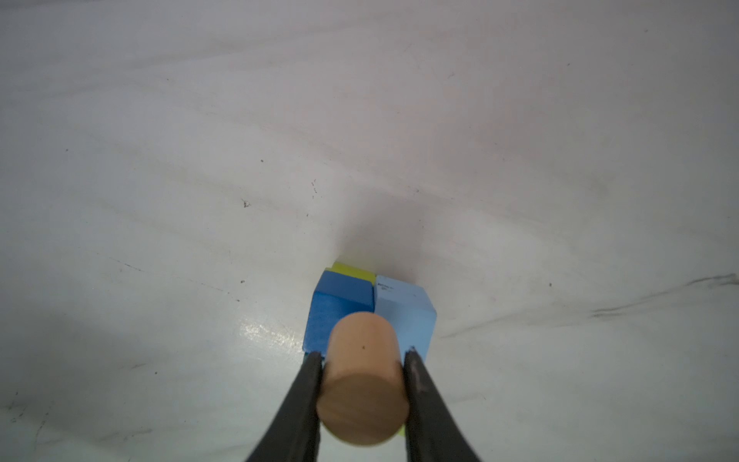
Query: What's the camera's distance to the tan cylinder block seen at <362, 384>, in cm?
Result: 7.6 cm
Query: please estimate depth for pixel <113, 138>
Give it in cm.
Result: 17.8 cm
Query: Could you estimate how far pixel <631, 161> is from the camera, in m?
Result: 0.167 m
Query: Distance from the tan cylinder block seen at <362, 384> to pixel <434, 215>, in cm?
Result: 12.1 cm
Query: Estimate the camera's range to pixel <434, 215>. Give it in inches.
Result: 6.9 in
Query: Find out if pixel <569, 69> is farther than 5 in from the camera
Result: yes
